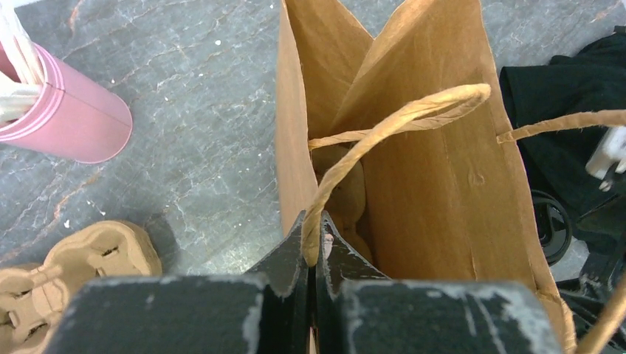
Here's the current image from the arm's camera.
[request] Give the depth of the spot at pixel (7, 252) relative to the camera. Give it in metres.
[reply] 0.415 m
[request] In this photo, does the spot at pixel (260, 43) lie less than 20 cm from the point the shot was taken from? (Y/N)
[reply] N
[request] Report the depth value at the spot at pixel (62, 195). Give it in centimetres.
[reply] 42.8 cm
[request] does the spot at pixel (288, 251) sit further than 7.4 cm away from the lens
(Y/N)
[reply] Y
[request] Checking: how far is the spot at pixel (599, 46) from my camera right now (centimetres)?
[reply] 47.4 cm
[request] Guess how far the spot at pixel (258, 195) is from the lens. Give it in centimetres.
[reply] 44.6 cm
